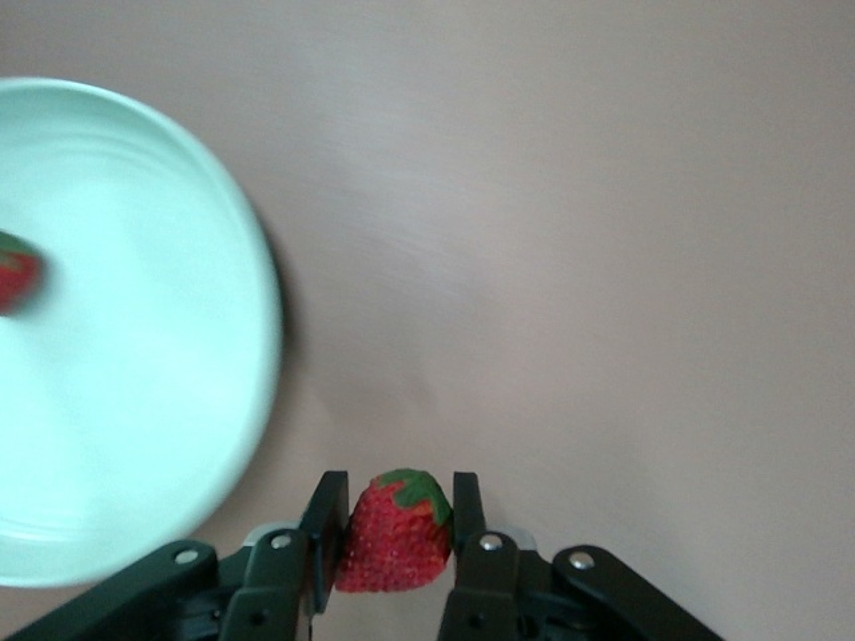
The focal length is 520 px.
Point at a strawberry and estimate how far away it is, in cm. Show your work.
Location: (393, 530)
Edges: (395, 469), (395, 590)
Apparent size = 590 - 469 = 121 px
Physical size ≈ 3.2 cm
Distance from the camera = focal length · physical size / apparent size = 520 · 3.2 / 121 = 13.8 cm
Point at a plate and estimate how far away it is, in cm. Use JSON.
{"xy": [120, 333], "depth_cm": 22.2}
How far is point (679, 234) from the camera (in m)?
0.213
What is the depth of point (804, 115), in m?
0.211
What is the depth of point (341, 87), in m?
0.223
